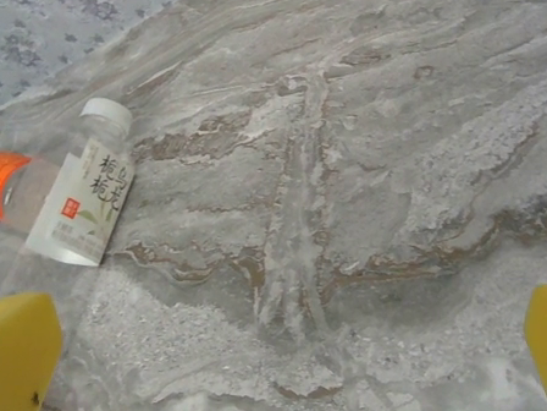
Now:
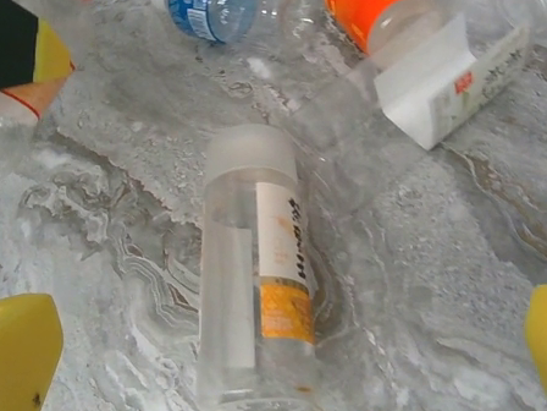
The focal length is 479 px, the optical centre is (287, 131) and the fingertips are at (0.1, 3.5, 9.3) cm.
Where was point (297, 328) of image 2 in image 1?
out of view
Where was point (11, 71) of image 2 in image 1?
out of view
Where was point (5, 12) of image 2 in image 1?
out of view
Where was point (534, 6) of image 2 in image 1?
[99, 125]
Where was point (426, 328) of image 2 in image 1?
[143, 399]
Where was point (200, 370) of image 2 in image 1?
out of view
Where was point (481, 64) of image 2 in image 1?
[75, 187]
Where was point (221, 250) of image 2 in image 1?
out of view
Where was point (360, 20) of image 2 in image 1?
out of view
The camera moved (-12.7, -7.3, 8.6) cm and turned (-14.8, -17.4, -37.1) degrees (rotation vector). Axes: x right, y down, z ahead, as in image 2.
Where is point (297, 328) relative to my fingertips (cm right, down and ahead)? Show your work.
In image 1: out of view, so can't triangulate
Depth by eye ≈ 22.5 cm
Right of the camera = (x − centre x) × depth / focal length = (297 − 287) × 22.5 / 479 = 0.5 cm
Down from the camera = (y − centre y) × depth / focal length = (328 − 131) × 22.5 / 479 = 9.3 cm
From the fingertips = (right, down, depth) − fingertips = (0.5, 9.3, 22.5) − (0.1, 3.5, 9.3) = (0.4, 5.8, 13.2) cm
Would the fingertips close on that exact spot? no
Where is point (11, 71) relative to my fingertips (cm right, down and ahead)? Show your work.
In image 1: out of view, so can't triangulate
Depth by eye ≈ 24.2 cm
Right of the camera ≈ -14.1 cm
Down from the camera ≈ -3.1 cm
From the fingertips = (right, down, depth) − fingertips = (-14.1, -3.1, 24.2) − (0.1, 3.5, 9.3) = (-14.2, -6.6, 14.9) cm
Would the fingertips close on that exact spot? no
